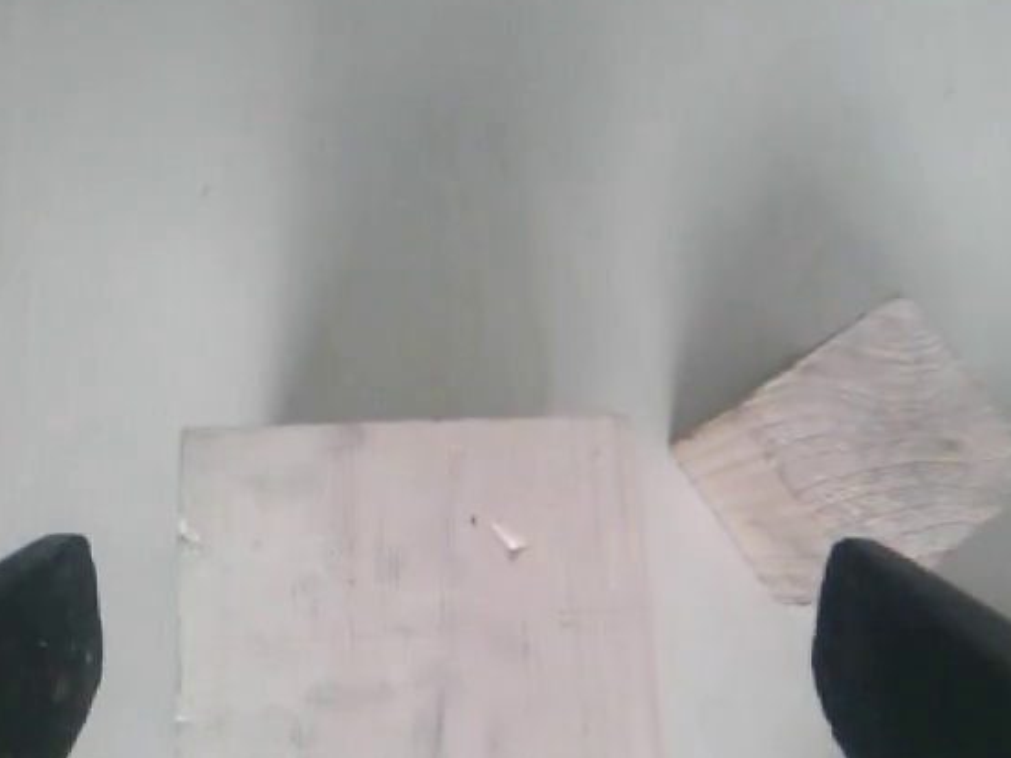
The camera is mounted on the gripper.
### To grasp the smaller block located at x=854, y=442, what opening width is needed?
67 mm

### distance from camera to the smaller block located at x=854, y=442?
192 mm

